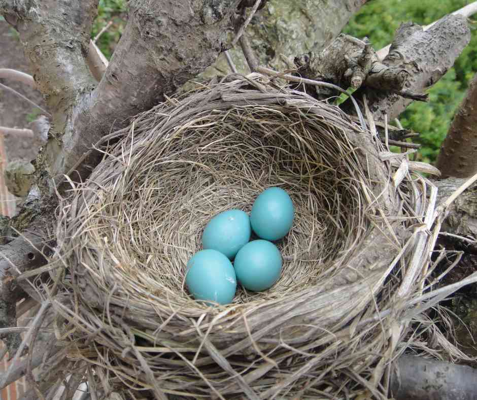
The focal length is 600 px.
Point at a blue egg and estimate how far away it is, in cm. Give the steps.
Pixel: (211, 277)
Edges: (194, 254), (230, 302)
Span in the image = sqrt((230 - 194)^2 + (302 - 254)^2) = 60 px
Physical span ≈ 2.6 cm
Distance = focal length * physical span / span in the image = 600 * 2.6 / 60 = 26.0 cm
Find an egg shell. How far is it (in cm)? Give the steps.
Pixel: (258, 265)
Edges: (249, 290), (267, 240)
Span in the image = sqrt((267 - 249)^2 + (290 - 240)^2) = 53 px
Physical span ≈ 2.4 cm
Distance = focal length * physical span / span in the image = 600 * 2.4 / 53 = 27.2 cm
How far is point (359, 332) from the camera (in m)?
0.222
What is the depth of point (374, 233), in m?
0.239
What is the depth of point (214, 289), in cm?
26.5
